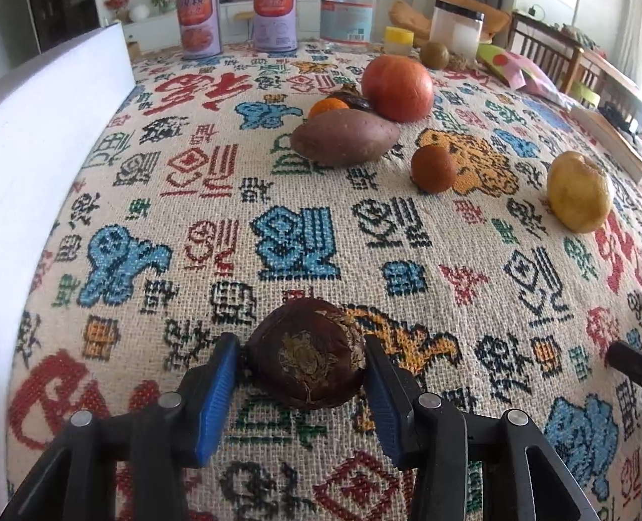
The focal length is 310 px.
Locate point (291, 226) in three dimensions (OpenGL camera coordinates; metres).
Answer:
(-0.016, 0.019, -0.168)

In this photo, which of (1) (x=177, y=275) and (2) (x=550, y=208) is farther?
(2) (x=550, y=208)

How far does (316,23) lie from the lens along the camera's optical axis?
2.036m

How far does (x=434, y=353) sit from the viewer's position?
128 millimetres

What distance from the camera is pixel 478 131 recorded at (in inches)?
10.23

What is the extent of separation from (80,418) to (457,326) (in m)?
0.153

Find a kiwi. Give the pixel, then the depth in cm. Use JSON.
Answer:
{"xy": [434, 55], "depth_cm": 36.7}

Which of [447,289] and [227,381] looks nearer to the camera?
[227,381]

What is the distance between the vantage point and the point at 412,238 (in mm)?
168

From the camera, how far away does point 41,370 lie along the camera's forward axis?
10.1 cm

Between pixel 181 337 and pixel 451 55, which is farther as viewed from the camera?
pixel 451 55

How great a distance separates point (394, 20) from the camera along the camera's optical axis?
1.481 m

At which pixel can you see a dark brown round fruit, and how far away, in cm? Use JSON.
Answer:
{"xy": [307, 363], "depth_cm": 9.7}

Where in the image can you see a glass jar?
[347,10]

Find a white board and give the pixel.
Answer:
[1,192]

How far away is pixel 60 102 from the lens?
152 mm

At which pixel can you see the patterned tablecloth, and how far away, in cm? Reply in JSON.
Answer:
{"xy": [301, 242], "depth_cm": 16.2}

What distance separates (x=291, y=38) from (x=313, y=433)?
1.544ft

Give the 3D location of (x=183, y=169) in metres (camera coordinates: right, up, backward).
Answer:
(-0.096, 0.065, -0.195)

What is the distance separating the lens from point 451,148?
0.232 meters

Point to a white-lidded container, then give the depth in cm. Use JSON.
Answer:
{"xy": [456, 33], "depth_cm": 36.2}

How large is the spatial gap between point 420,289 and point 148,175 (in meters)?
0.194

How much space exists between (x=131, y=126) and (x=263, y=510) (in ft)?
1.036
